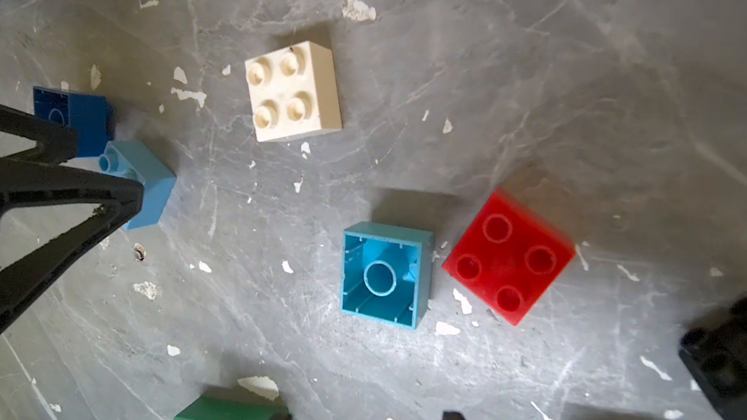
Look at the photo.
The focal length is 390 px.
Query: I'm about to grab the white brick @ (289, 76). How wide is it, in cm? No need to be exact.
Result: roughly 4 centimeters
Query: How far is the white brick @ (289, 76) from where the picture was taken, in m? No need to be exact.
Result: roughly 0.15 meters
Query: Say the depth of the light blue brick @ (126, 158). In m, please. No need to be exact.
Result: roughly 0.20 meters
